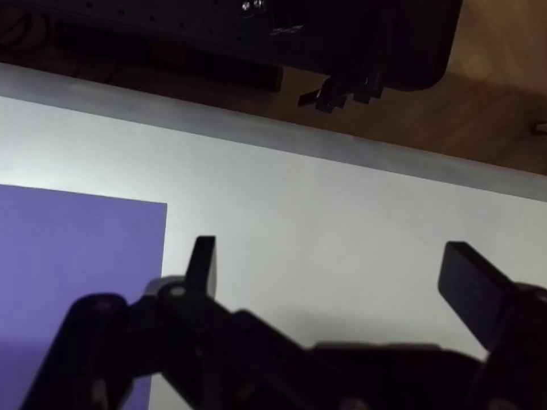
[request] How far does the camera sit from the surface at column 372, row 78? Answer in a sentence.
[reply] From where the picture was taken, the surface at column 372, row 78 is about 45.9 centimeters away.
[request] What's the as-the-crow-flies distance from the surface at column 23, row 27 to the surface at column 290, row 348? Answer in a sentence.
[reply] The surface at column 23, row 27 and the surface at column 290, row 348 sit about 137.9 centimeters from each other.
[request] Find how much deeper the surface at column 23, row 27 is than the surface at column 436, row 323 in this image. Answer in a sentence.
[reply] Seen from the camera, the surface at column 23, row 27 lies further off than the surface at column 436, row 323 by about 54.6 centimeters.
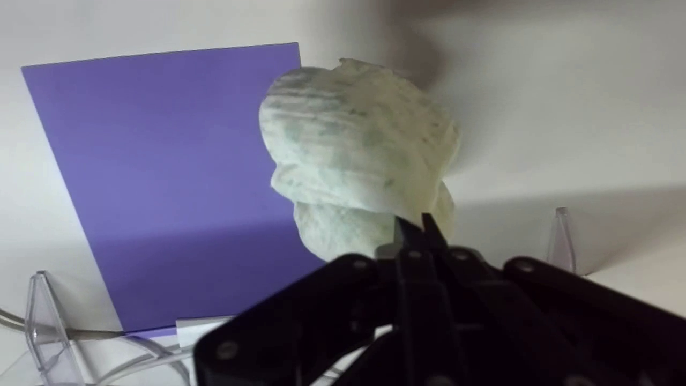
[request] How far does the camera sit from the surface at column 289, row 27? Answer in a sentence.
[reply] From where the picture was taken, the surface at column 289, row 27 is about 37.6 centimeters away.
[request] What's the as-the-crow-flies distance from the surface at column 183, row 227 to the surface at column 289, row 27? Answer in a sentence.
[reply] The surface at column 183, row 227 and the surface at column 289, row 27 sit about 24.6 centimeters from each other.
